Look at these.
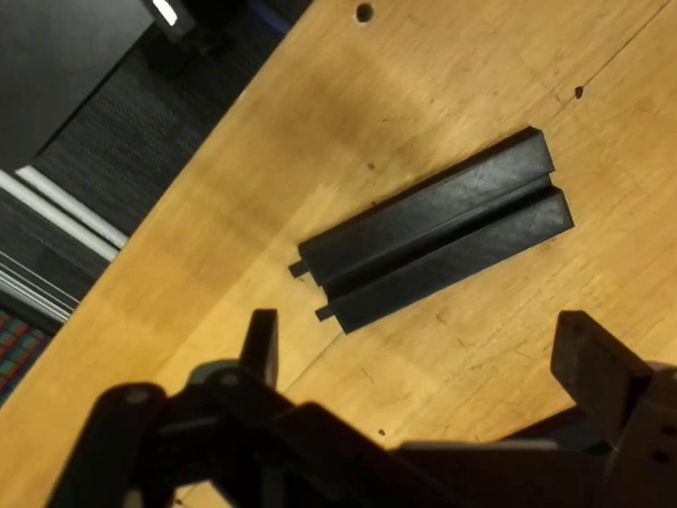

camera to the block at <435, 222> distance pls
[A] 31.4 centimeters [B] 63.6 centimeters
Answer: A
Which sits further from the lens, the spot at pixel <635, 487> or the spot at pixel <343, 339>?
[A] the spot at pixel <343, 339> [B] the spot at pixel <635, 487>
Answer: A
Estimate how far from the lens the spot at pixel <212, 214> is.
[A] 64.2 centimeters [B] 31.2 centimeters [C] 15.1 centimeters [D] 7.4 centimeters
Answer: B
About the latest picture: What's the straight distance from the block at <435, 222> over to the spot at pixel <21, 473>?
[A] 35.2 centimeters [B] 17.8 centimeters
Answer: A
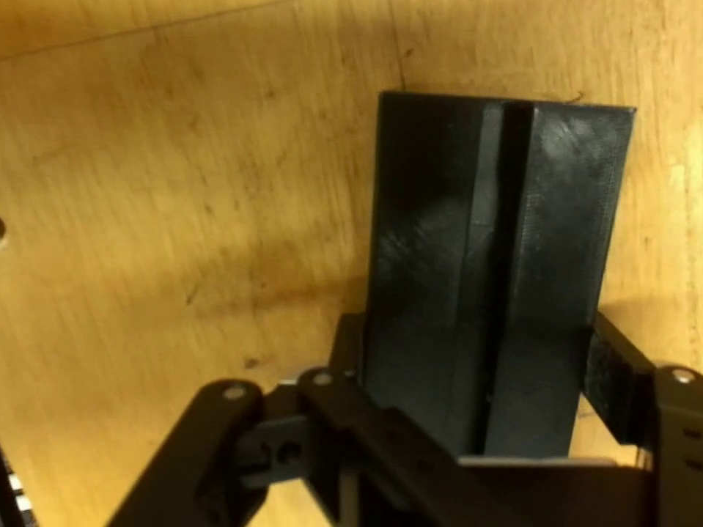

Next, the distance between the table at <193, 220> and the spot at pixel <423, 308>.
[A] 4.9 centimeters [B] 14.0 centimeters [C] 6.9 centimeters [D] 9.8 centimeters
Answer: C
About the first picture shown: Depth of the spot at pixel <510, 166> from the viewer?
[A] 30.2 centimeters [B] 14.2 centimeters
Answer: A
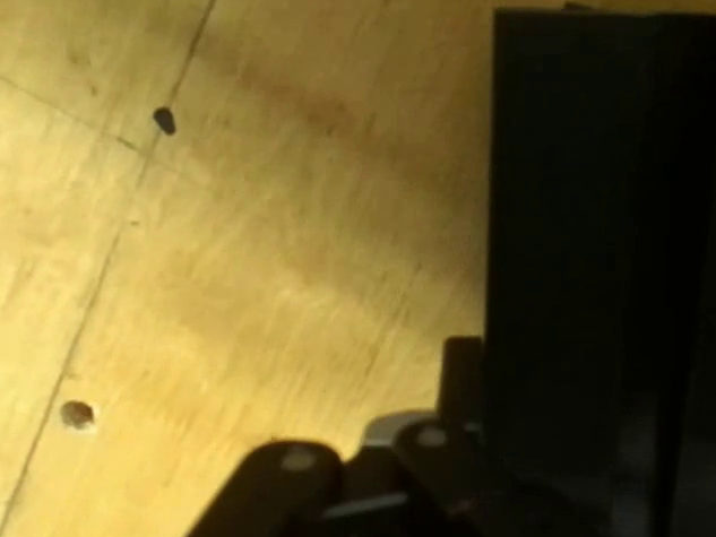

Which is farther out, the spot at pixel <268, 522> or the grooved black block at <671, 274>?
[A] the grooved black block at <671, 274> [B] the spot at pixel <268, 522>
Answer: A
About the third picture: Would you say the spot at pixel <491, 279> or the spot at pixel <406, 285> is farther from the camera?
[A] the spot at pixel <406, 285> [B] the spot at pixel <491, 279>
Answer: A
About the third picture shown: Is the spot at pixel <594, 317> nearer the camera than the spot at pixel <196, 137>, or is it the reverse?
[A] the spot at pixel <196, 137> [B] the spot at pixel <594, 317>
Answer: B
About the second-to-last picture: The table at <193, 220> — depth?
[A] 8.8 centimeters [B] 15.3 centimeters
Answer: B
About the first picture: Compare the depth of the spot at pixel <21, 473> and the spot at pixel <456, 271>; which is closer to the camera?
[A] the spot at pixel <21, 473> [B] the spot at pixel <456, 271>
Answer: B
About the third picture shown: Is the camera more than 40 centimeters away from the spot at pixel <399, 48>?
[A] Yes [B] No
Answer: B
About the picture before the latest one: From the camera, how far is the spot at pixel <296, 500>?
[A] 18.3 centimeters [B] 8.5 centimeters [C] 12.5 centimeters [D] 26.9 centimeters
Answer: A
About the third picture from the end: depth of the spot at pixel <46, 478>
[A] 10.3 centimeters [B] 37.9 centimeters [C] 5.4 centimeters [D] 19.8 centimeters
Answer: B
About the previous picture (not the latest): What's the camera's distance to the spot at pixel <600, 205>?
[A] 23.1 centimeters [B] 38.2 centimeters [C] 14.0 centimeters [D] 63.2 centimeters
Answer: C
